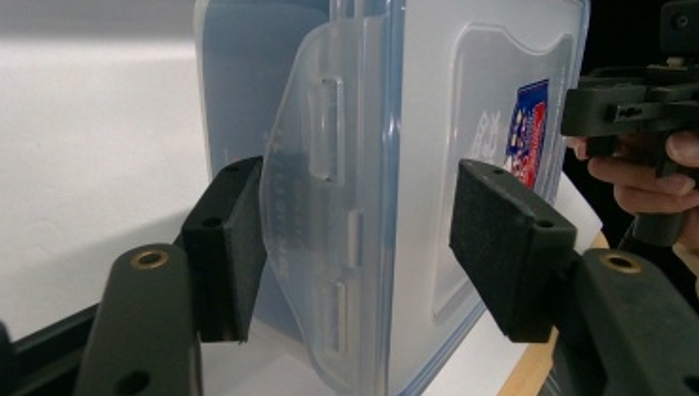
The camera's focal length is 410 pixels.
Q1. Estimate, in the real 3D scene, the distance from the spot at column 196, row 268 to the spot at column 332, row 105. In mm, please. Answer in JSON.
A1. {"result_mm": 46}

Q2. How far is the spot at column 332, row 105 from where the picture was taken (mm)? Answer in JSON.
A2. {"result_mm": 94}

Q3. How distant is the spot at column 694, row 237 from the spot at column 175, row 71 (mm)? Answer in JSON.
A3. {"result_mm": 344}

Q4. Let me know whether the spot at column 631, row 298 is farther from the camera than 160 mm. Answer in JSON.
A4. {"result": false}

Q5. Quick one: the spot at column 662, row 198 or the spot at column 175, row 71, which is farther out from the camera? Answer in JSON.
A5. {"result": "spot at column 662, row 198"}

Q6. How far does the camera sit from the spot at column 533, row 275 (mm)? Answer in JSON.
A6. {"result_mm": 83}

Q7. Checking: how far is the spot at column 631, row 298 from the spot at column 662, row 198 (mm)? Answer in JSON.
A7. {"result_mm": 252}

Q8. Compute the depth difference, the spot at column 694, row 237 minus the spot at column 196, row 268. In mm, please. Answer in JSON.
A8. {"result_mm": 203}

